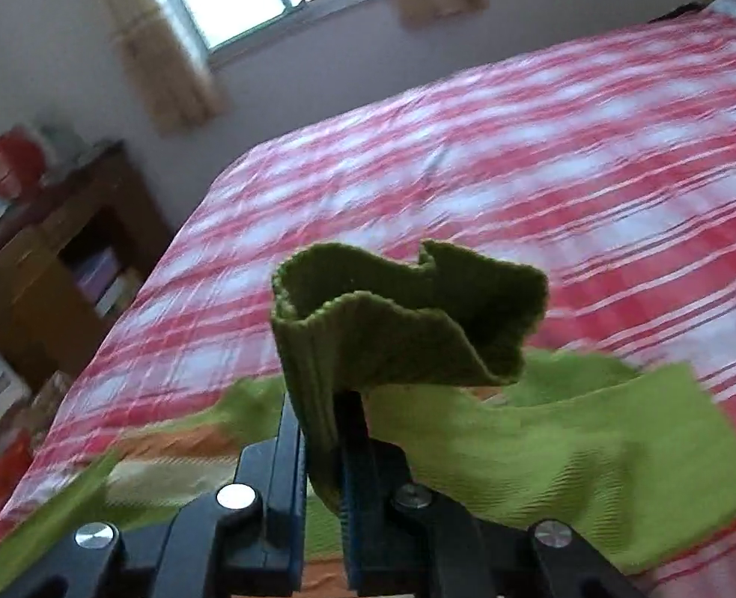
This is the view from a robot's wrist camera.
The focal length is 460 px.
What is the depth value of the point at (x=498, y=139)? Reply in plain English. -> 695 millimeters or so.
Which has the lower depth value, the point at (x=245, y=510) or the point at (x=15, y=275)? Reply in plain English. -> The point at (x=245, y=510), it seems.
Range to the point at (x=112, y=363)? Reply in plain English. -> It's about 570 millimeters away.
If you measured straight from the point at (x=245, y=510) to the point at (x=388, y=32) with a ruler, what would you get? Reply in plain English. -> Roughly 2003 millimeters in a straight line.
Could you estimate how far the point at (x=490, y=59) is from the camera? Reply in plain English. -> Roughly 1723 millimeters.
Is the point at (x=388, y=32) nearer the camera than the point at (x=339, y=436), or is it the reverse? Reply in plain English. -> The point at (x=339, y=436) sits closer.
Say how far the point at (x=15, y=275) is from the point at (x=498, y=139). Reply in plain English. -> Roughly 1528 millimeters in a straight line.
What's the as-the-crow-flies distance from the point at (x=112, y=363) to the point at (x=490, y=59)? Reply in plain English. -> About 1832 millimeters, straight-line.
